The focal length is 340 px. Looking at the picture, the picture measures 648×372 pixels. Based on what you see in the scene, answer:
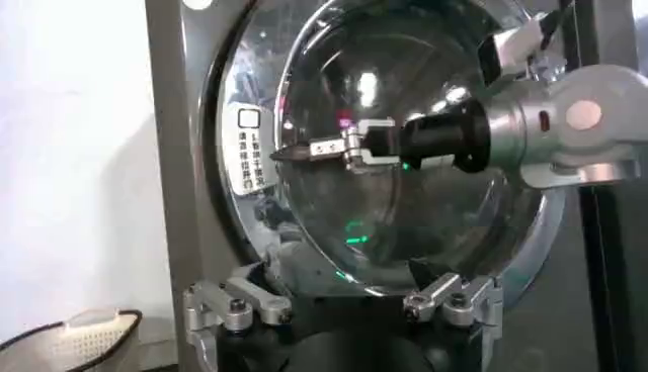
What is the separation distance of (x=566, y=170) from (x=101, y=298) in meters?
1.252

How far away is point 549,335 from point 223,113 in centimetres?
62.7

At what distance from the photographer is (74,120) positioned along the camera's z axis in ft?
3.419

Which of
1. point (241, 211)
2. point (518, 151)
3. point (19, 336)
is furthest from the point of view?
point (19, 336)

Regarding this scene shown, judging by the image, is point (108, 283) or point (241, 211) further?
point (108, 283)

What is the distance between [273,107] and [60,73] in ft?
3.233

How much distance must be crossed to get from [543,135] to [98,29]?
1.280m

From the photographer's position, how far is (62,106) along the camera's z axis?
1.032 m

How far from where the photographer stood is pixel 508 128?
11.05 inches

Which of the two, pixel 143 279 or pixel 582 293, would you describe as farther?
pixel 143 279

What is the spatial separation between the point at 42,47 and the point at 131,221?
591 millimetres

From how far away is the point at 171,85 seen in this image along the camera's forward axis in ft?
1.344

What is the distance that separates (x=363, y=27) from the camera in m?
0.494

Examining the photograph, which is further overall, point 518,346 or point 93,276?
point 93,276

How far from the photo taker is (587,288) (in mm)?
585

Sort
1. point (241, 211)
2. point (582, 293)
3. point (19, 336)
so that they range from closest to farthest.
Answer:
point (241, 211), point (582, 293), point (19, 336)

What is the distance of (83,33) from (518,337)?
139.7cm

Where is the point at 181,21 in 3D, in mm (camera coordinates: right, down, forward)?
(-173, -203, 400)

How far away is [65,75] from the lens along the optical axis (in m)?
1.032

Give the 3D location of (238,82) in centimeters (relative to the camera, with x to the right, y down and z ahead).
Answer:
(-10.9, -13.6, 42.0)

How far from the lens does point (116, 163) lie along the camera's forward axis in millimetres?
1082

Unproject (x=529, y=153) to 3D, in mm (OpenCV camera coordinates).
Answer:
(174, -32, 284)

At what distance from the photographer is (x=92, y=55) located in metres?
1.052
